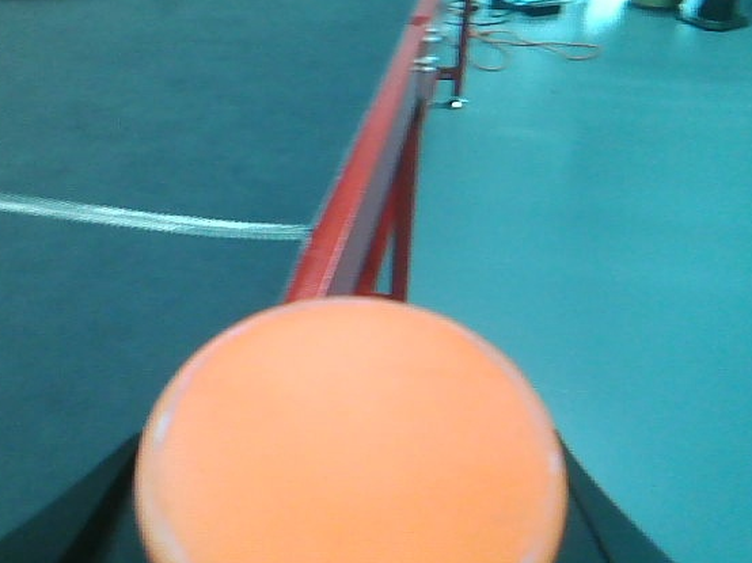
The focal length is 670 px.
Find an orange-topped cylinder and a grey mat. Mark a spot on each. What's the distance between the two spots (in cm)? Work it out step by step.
Orange-topped cylinder: at (349, 456), depth ≈ 8.4 cm
Grey mat: at (120, 110), depth ≈ 91.8 cm
Offset across the image ≈ 38.3 cm
Depth offset = 91.8 - 8.4 = 83.4 cm
Straight-line distance = sqrt(offset across the image^2 + depth offset^2) = sqrt(38.3^2 + 83.4^2) = 91.8 cm
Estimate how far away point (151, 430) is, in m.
0.09
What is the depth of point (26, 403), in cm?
51.1
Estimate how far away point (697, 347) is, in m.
1.63
